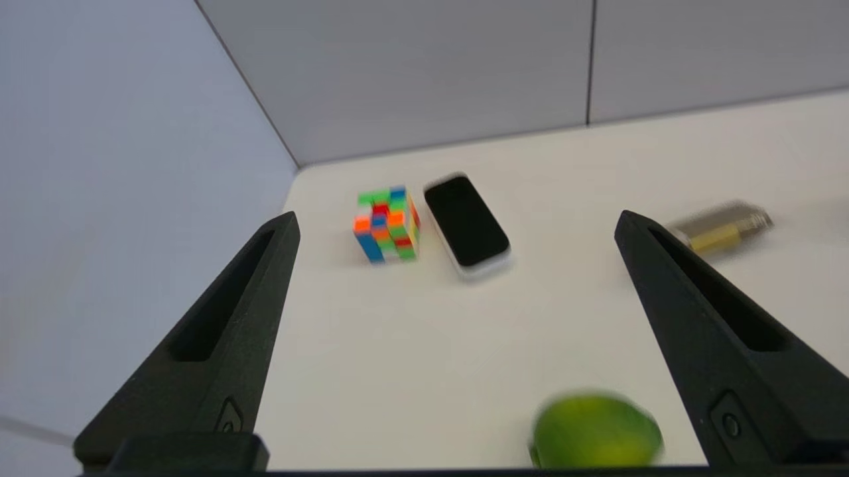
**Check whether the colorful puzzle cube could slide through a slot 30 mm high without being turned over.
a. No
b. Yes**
a

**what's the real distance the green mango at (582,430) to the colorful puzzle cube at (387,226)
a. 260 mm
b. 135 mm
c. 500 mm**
a

